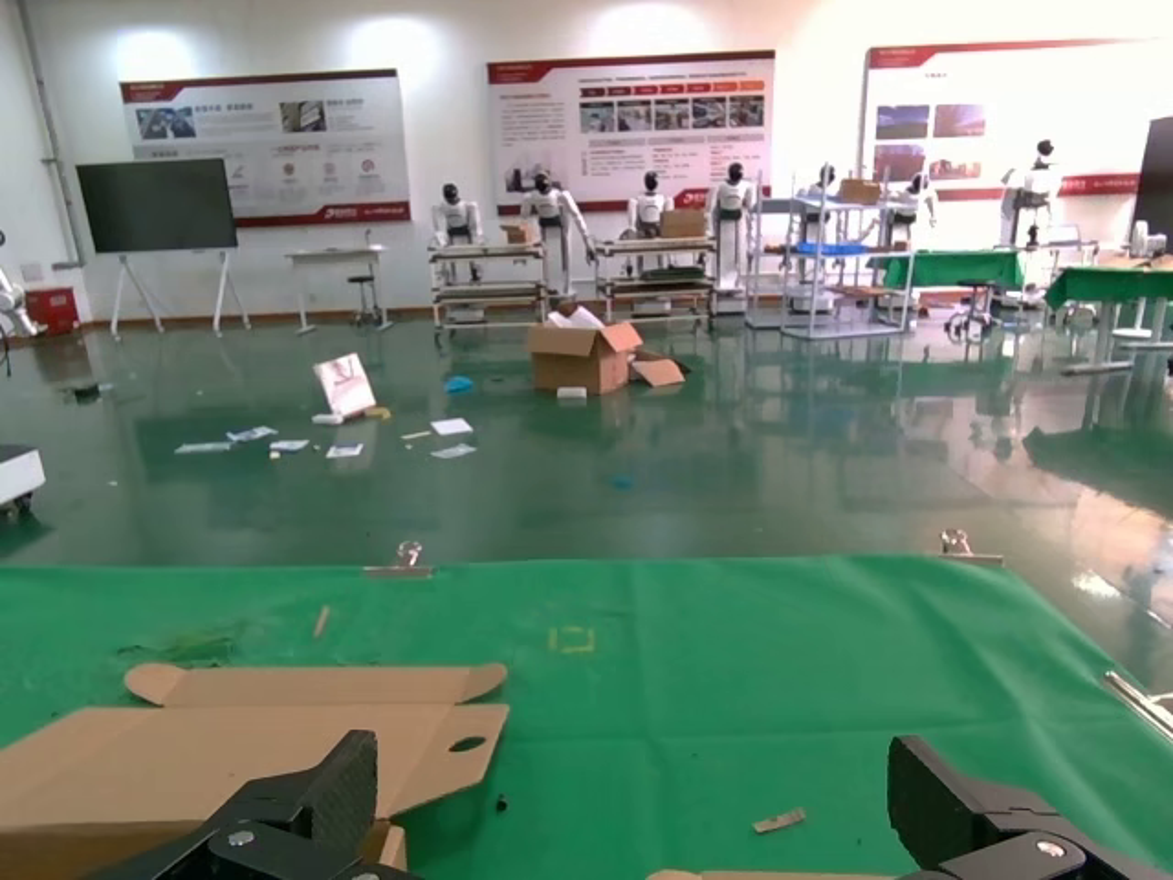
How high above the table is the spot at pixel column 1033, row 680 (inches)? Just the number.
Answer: 0.0
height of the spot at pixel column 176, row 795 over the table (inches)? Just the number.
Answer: 1.8
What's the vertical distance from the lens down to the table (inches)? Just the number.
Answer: 14.1
